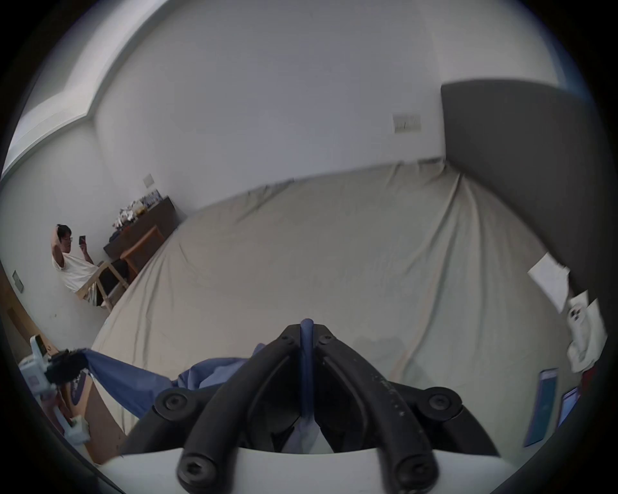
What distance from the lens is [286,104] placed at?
0.859 metres

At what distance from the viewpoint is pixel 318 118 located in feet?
2.950

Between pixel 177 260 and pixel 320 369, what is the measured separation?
98.7cm

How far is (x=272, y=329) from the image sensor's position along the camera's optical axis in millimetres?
388

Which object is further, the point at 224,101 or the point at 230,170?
the point at 230,170

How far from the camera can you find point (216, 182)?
1.238m

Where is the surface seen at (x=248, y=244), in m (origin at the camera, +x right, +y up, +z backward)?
(-0.246, 0.013, -0.713)

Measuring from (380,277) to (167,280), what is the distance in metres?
0.856

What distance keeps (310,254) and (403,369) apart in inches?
15.90

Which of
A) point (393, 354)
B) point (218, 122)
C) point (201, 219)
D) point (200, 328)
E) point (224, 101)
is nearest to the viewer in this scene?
point (393, 354)

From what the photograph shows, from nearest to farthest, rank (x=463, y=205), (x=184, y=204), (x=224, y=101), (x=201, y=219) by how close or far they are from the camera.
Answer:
(x=463, y=205)
(x=224, y=101)
(x=201, y=219)
(x=184, y=204)

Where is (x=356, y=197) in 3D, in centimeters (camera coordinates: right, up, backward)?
(21.6, 23.0, -79.9)

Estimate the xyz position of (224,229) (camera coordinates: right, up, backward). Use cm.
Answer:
(-44.4, 9.3, -89.5)

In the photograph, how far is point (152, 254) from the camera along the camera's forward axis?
3.831ft

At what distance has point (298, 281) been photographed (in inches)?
19.20

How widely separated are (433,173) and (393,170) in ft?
0.823

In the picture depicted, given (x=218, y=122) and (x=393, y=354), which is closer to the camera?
(x=393, y=354)

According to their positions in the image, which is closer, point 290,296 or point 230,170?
point 290,296

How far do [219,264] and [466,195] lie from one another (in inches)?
43.12

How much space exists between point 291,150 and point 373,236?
82.2 cm

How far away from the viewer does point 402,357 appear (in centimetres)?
26.7

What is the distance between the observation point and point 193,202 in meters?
1.379

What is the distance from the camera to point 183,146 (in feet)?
3.451
